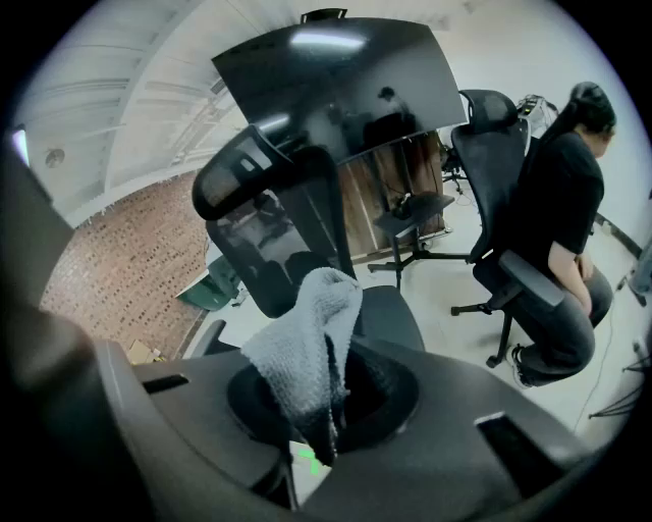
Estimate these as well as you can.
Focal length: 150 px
distance from camera to pixel column 399, row 148? A rough figure will do.
Close to 79 cm.
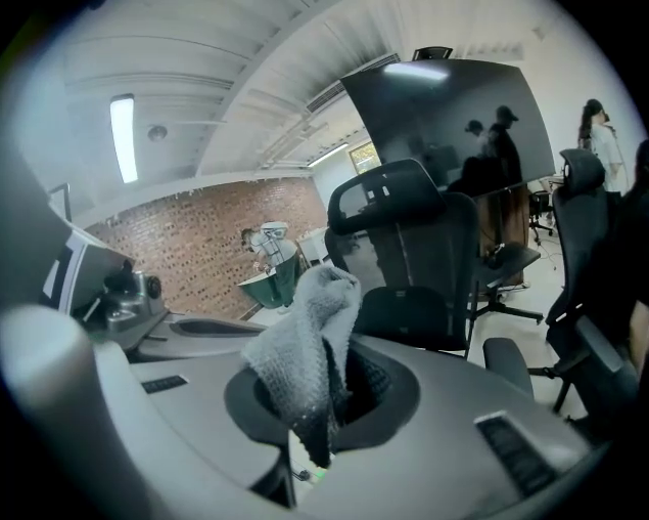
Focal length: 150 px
distance from camera to pixel column 364, row 136? A rough figure will do.
Close to 304 cm.
